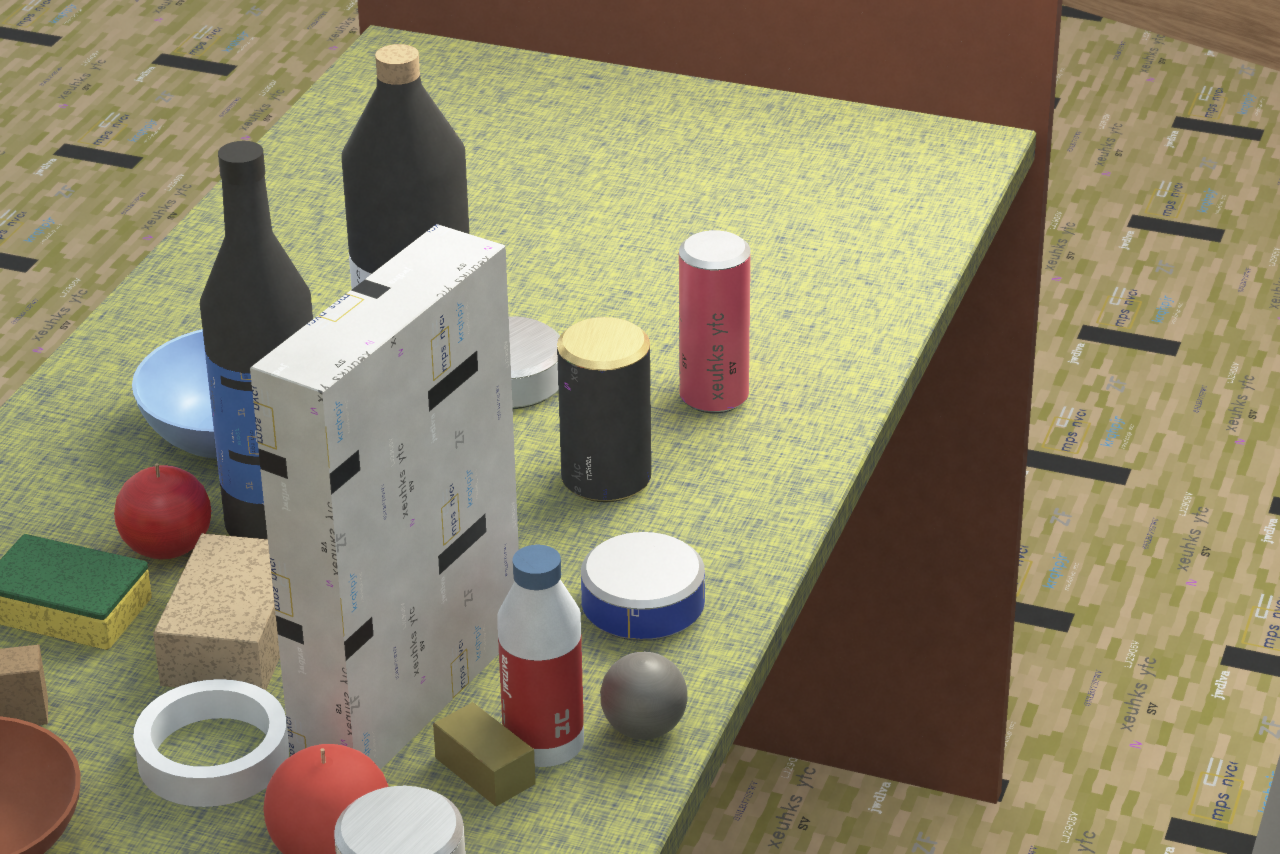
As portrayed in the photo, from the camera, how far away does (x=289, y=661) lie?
183.4 cm

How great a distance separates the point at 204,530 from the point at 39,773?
0.261 metres

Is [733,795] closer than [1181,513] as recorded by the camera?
Yes

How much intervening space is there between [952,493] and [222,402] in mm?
997

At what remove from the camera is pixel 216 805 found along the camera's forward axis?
1857 mm

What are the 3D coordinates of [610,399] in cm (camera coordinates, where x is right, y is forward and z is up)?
(-2.1, 206.8, 1.9)

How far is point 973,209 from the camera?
2.464m

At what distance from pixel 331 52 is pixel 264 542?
2.510 metres

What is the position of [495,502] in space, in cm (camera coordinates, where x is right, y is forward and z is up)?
(-9.4, 191.3, -4.9)

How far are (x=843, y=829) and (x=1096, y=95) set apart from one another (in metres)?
1.643

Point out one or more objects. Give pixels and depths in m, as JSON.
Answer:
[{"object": "ball", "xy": [643, 695], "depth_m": 1.870}]

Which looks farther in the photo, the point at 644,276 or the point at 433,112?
the point at 644,276

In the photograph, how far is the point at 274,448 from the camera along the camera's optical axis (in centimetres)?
173.9

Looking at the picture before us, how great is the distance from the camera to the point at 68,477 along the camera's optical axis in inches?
84.91

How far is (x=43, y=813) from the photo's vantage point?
6.038ft

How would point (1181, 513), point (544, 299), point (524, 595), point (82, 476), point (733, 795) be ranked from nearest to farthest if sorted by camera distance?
point (524, 595)
point (82, 476)
point (544, 299)
point (733, 795)
point (1181, 513)

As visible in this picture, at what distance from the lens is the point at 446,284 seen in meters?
1.788

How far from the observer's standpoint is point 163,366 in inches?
87.00
